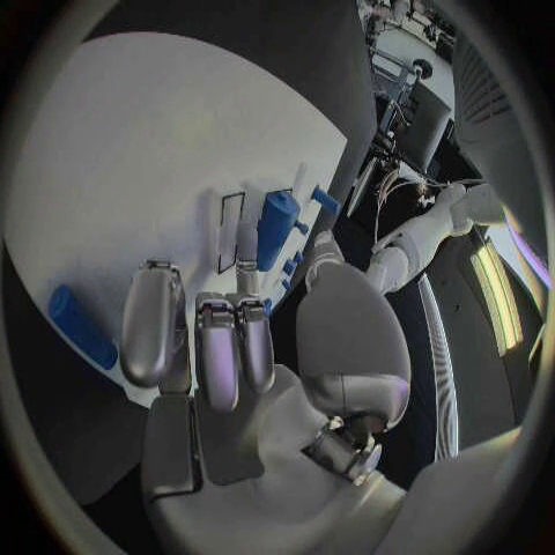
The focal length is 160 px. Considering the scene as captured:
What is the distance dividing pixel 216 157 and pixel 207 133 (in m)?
0.014

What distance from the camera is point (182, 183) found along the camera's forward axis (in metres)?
0.070

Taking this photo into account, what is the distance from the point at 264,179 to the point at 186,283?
9.4cm

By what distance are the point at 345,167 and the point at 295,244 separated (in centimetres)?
21.4

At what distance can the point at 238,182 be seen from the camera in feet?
0.336

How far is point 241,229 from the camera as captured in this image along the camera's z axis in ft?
0.368

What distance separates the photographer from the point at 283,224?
0.120 meters

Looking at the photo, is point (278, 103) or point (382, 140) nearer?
point (278, 103)

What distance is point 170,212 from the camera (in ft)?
0.238

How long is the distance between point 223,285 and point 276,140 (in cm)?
12.1

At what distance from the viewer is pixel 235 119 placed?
7.2 cm

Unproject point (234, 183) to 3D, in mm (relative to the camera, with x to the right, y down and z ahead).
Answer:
(-28, -53, 99)

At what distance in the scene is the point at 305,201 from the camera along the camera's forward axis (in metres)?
0.214

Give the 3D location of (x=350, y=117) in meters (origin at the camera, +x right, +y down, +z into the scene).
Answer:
(0.134, -0.222, 0.194)

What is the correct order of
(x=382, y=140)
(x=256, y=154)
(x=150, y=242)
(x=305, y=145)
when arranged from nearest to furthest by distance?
(x=150, y=242), (x=256, y=154), (x=305, y=145), (x=382, y=140)

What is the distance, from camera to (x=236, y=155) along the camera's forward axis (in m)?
0.088

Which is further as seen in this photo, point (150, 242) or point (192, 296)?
point (192, 296)

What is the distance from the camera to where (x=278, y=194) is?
11.4 cm

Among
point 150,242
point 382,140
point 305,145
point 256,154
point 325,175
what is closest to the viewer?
point 150,242

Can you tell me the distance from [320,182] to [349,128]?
11.6 cm

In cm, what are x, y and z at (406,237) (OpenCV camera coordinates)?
(32.9, -7.8, 29.4)

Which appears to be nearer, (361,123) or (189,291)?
(189,291)
